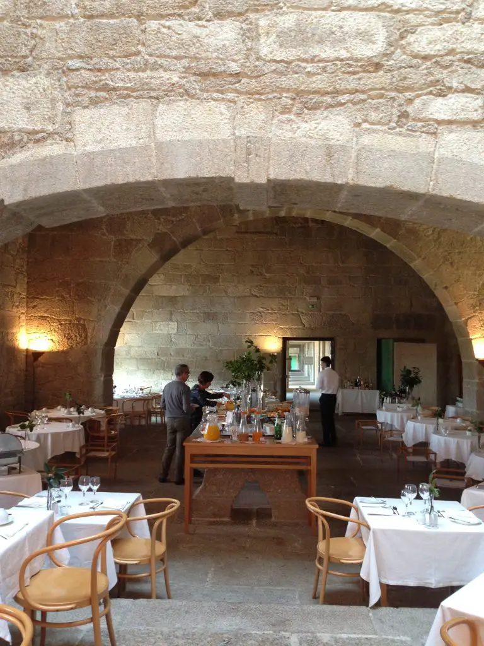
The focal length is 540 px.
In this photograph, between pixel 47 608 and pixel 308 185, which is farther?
pixel 308 185

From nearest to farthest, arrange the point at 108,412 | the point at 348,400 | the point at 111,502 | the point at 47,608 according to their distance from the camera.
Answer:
the point at 47,608, the point at 111,502, the point at 108,412, the point at 348,400

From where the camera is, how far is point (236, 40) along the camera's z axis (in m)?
2.82

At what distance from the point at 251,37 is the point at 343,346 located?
29.8 ft

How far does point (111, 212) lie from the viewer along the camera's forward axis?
3270mm

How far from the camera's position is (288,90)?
280cm

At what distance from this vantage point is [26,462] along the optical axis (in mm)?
5145

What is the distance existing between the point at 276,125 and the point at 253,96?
0.20m

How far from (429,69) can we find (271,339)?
876 cm

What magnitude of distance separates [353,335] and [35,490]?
840 centimetres

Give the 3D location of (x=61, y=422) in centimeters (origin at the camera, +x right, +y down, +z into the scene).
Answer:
(-201, 111, 605)

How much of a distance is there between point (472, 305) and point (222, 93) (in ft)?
17.8

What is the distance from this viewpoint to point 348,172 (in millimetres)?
2756

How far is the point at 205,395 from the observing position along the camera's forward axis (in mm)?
6469

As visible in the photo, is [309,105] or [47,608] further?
[309,105]

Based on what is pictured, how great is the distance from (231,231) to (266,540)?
8.09 metres

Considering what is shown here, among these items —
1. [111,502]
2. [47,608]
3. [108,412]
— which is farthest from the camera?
[108,412]

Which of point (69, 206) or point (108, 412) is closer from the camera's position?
point (69, 206)

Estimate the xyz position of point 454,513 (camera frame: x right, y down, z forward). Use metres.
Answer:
(1.24, 1.11, 3.17)

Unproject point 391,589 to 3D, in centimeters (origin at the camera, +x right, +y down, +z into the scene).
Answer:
(93, 166, 338)

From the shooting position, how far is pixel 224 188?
3.02 m

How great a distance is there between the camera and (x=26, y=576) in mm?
2562

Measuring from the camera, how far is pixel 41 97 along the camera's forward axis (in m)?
2.86
